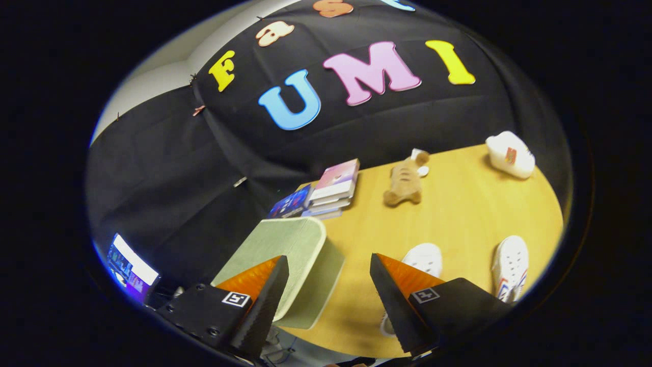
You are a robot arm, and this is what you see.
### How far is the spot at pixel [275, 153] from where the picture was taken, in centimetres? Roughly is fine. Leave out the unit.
94

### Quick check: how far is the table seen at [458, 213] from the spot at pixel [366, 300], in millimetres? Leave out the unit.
331

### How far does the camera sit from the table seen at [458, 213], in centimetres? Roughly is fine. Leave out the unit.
34

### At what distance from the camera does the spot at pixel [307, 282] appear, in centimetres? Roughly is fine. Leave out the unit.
27

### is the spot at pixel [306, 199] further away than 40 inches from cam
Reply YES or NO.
NO.

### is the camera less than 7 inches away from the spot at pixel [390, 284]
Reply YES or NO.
YES.

